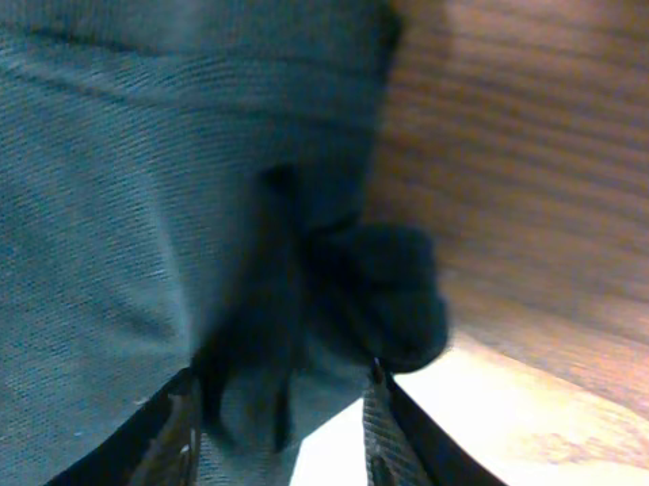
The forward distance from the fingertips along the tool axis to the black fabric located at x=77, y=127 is 28mm.
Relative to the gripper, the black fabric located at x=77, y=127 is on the left.
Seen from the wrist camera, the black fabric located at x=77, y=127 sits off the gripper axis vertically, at 54mm up.
